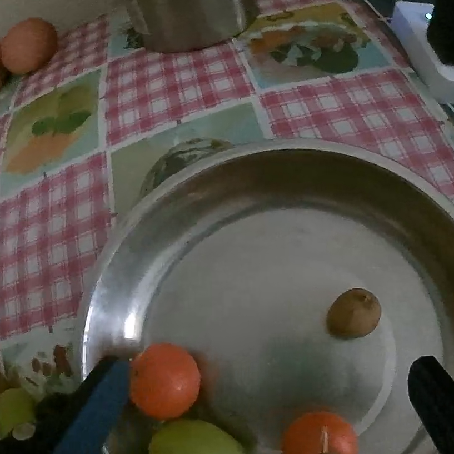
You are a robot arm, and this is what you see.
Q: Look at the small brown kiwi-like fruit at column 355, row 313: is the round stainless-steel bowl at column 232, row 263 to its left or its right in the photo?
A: left
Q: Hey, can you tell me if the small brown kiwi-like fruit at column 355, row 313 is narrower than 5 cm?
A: Yes
